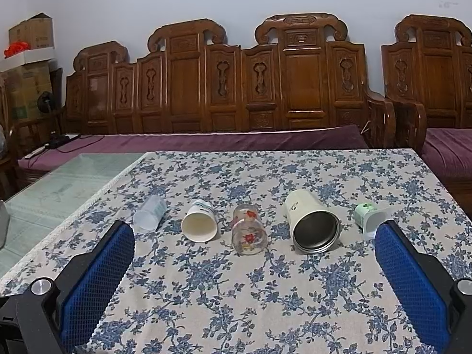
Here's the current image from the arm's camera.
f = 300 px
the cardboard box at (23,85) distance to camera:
1.63 metres
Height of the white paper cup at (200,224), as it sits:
0.07 metres
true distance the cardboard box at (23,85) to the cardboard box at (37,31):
0.48 metres
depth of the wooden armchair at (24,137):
1.55 metres
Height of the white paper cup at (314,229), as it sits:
0.09 metres
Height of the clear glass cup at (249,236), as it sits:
0.06 metres
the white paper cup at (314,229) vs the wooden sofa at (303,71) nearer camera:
The white paper cup
